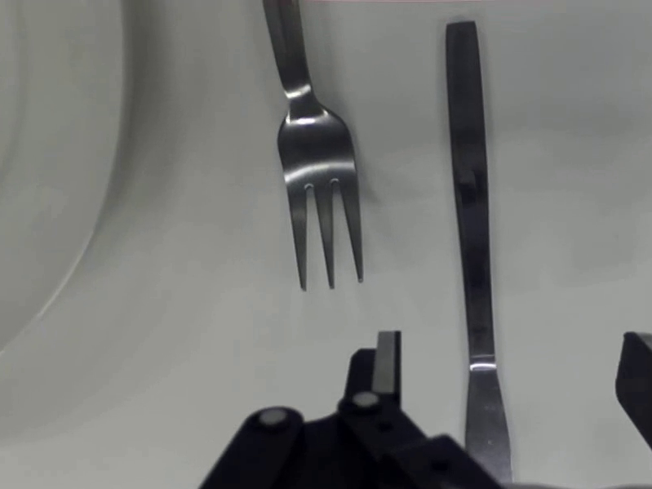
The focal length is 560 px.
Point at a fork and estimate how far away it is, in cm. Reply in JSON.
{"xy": [317, 149], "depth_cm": 18.7}
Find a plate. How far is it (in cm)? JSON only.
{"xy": [5, 66], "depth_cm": 18.2}
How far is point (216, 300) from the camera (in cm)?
20.3
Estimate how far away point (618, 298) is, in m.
0.196
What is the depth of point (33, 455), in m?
0.220
